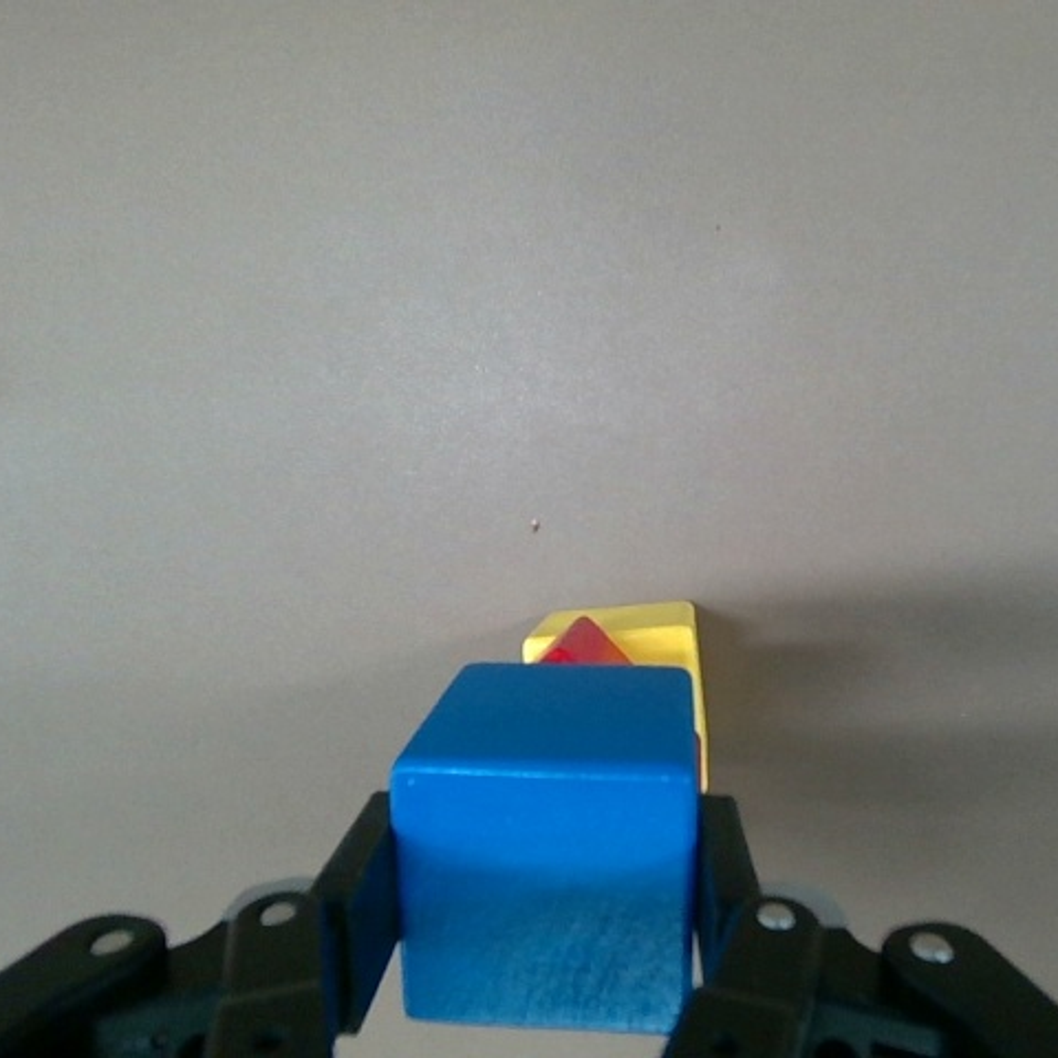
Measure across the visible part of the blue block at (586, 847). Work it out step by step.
Real size ≈ 4.7 cm
Endpoints: (398, 841), (693, 851)
Size in pixels = √((693 - 398)² + (851 - 841)²) = 295 px
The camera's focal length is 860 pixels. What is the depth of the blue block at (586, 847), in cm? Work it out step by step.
Distance from the camera = focal length × real size / size in pixels = 860 × 4.7 / 295 = 13.7 cm
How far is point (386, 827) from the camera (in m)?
0.141
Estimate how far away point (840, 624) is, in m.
0.283
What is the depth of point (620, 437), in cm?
28.4
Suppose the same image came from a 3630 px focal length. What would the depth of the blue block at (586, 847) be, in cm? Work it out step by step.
Distance from the camera = focal length × real size / size in pixels = 3630 × 4.7 / 295 = 57.8 cm
